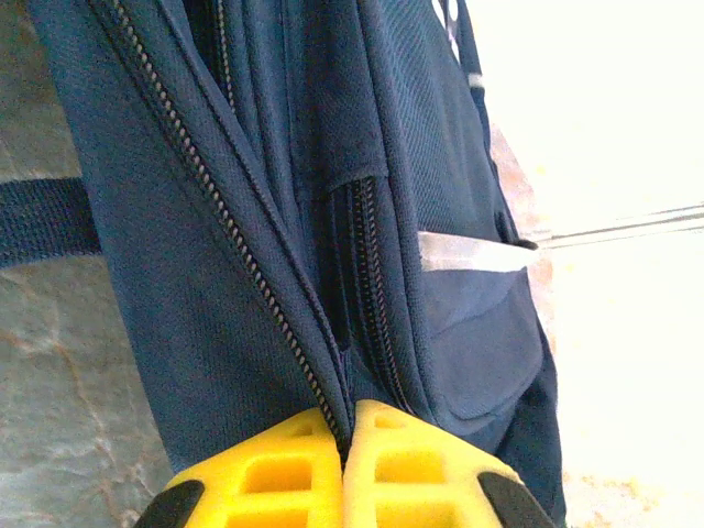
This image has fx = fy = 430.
Question: Is point (215,279) nearer to the camera than point (641,234), or the other way round?
Answer: point (215,279)

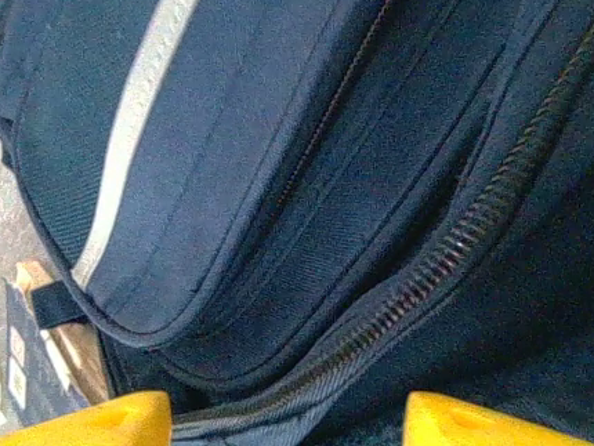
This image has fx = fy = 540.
Question: Is point (202,441) nearer to the camera than point (37,119), or the other way round?
Answer: point (202,441)

